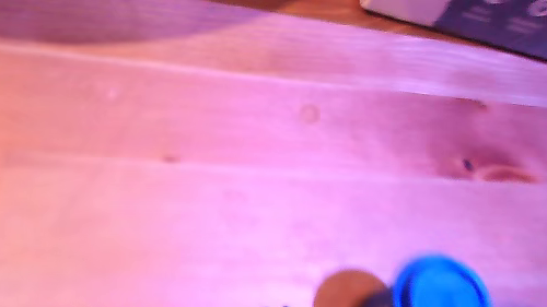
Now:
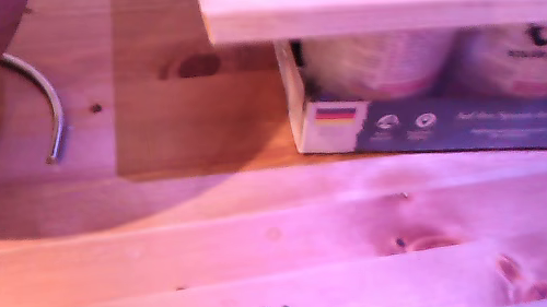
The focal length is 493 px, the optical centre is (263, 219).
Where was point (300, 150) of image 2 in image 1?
[364, 4]
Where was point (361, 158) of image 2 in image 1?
[437, 39]
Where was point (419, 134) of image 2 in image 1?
[524, 27]
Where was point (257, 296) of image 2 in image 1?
[276, 195]
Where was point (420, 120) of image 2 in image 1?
[538, 6]
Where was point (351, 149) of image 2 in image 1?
[431, 22]
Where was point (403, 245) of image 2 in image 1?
[470, 169]
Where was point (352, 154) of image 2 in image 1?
[427, 30]
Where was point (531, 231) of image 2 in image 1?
out of view
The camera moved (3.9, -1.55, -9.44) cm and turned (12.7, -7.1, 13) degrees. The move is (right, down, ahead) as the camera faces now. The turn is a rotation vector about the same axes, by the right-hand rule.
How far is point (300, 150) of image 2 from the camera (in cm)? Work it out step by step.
Same point in image 1: (364, 4)
Lens distortion: small
Corrected for the turn = (364, 4) rotated by (-12.7, 7.1, -13) degrees = (382, 97)
Parallax in x = 382 - 300 = 82 px
Pixels from centre = 382 - 263 = 119 px
Depth = (focal length × move right - pixels from centre × move ahead) / parallax = (493 × 3.9 - 119 × (-9.44)) / 82 = (1922.7 - (-1123.36)) / 82 = 3046.06 / 82 = 37.1 cm
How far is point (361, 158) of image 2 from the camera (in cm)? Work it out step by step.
Same point in image 1: (437, 39)
Lens distortion: small
Corrected for the turn = (437, 39) rotated by (-12.7, 7.1, -13) degrees = (462, 109)
Parallax in x = 462 - 361 = 101 px
Pixels from centre = 462 - 263 = 199 px
Depth = (focal length × move right - pixels from centre × move ahead) / parallax = (493 × 3.9 - 199 × (-9.44)) / 101 = (1922.7 - (-1878.56)) / 101 = 3801.26 / 101 = 37.6 cm
